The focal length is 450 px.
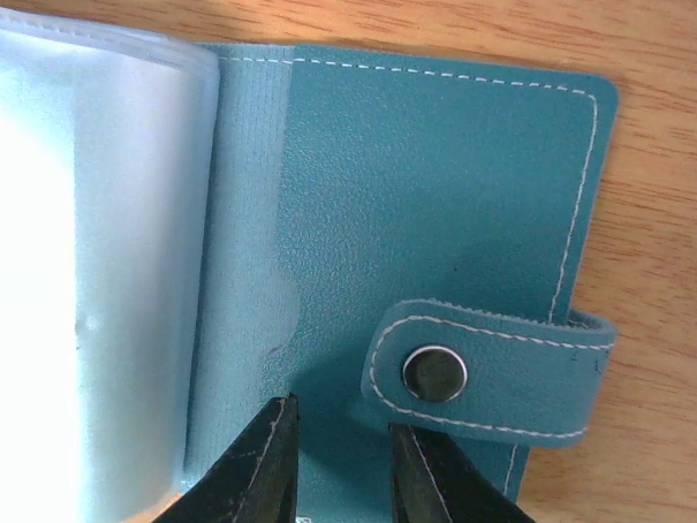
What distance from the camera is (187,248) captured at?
0.087 meters

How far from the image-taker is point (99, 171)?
0.240 feet

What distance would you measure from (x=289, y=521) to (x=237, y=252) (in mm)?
54

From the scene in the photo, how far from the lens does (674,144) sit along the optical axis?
0.083 metres

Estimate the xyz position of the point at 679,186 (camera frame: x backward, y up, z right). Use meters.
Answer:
(-0.084, 0.014, 0.061)

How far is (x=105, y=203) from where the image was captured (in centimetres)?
7.5

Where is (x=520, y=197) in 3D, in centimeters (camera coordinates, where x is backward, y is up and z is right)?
(-8.2, 1.2, 3.1)

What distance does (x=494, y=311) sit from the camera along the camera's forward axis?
0.281 ft

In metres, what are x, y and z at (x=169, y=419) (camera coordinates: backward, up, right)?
(-0.092, -0.033, -0.037)

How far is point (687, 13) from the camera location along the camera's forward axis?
8.0 cm

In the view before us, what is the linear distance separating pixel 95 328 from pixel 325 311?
42 millimetres

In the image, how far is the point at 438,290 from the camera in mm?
87

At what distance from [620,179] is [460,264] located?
1.34 inches

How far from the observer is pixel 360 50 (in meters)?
0.083

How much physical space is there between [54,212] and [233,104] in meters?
0.038

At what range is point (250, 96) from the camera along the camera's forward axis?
88 millimetres

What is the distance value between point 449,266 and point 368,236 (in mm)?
16
